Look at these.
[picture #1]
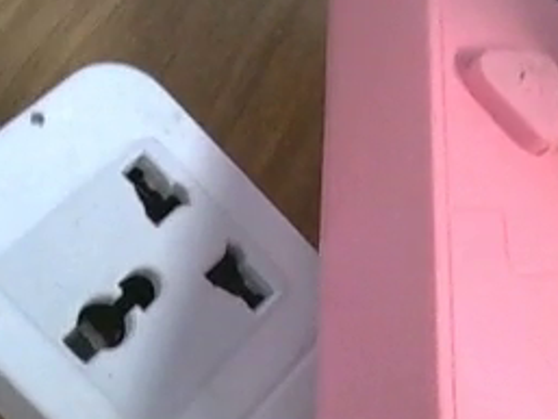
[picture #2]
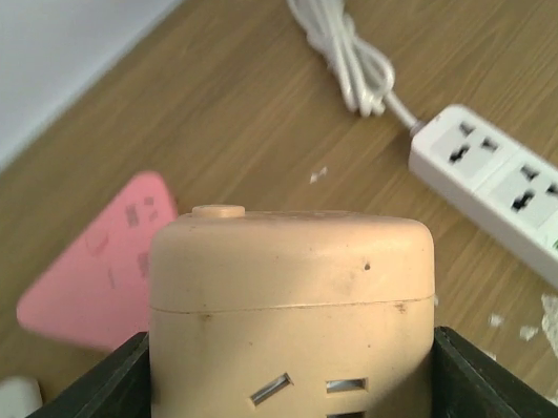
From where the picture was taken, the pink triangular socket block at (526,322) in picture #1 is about 10.4 cm away.
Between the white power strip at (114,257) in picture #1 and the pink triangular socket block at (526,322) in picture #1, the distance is 5.9 cm.
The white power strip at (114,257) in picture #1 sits 12.5 cm from the camera.
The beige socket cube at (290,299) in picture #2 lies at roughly 7.4 cm from the camera.
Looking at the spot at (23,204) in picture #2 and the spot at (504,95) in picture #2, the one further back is the spot at (23,204) in picture #2.
